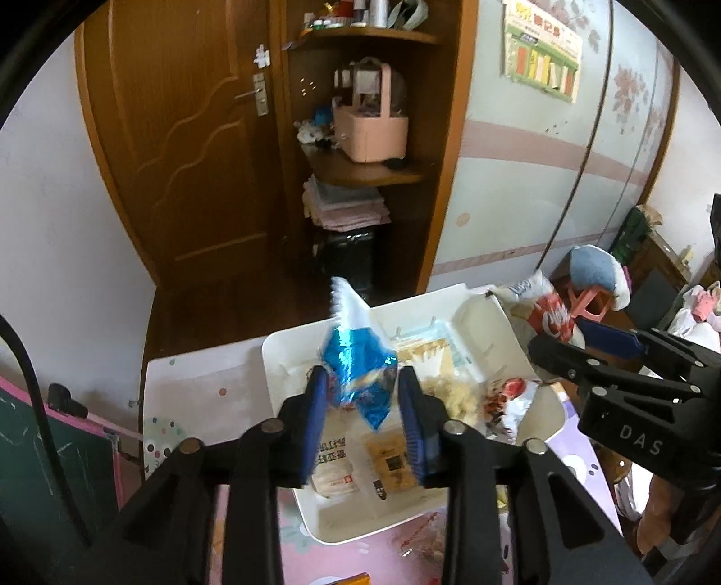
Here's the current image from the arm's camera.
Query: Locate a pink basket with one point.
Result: (370, 131)
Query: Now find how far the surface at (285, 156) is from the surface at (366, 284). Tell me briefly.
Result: Roughly 69.6 cm.
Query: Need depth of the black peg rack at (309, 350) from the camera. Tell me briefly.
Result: I don't see a black peg rack.
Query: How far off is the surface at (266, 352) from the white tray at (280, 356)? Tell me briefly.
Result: They're about 3.1 cm apart.
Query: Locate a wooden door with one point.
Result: (189, 149)
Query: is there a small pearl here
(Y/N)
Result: N.
